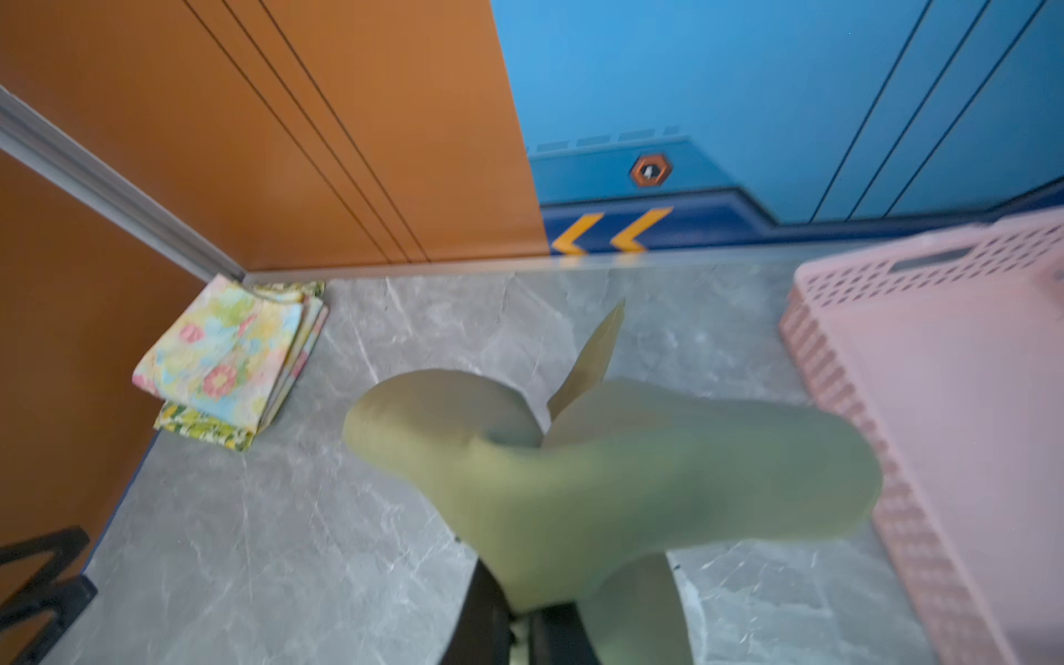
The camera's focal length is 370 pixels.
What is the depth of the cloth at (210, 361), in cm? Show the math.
Actual size ≈ 18.4 cm
Endpoints: (193, 407), (241, 286)
Apparent size = sqrt((241 - 193)^2 + (407 - 286)^2) = 130 px
Depth = focal length * actual size / apparent size = 370 * 18.4 / 130 = 52.4 cm
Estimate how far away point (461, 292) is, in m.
0.550
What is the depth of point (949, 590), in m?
0.247
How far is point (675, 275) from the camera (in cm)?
47.8
